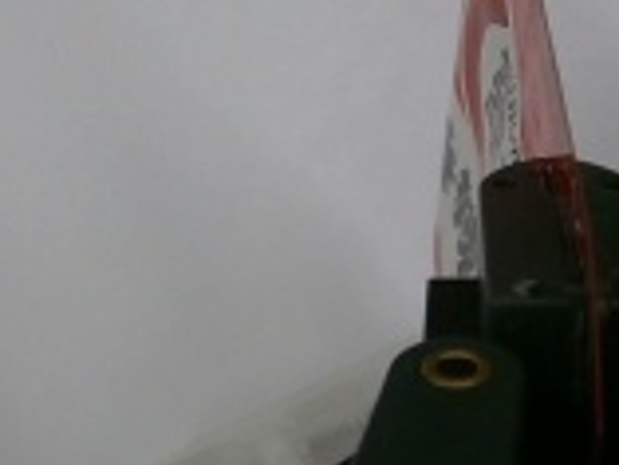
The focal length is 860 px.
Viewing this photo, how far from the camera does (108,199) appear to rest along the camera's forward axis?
1.318 ft

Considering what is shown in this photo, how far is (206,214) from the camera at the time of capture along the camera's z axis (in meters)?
0.395

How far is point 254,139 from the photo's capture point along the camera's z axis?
405mm

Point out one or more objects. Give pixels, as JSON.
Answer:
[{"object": "packet", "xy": [502, 29]}]

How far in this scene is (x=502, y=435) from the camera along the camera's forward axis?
0.210 feet

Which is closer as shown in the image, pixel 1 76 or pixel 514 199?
pixel 514 199

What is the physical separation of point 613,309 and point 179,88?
0.359 m

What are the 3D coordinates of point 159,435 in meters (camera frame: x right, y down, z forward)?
(-0.057, 0.080, 0.366)

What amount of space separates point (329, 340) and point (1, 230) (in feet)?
0.496

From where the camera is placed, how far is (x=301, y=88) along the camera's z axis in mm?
412

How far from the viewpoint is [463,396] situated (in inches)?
2.71

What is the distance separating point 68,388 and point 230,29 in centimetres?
17.8

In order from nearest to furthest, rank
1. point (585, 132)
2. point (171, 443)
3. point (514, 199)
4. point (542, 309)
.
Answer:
1. point (542, 309)
2. point (514, 199)
3. point (171, 443)
4. point (585, 132)

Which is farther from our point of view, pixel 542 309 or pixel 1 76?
pixel 1 76

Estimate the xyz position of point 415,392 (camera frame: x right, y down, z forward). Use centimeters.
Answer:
(0.9, 1.3, 7.0)

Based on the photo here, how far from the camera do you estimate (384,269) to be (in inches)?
15.00

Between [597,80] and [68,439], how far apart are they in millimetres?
284

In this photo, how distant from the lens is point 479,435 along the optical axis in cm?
6.4
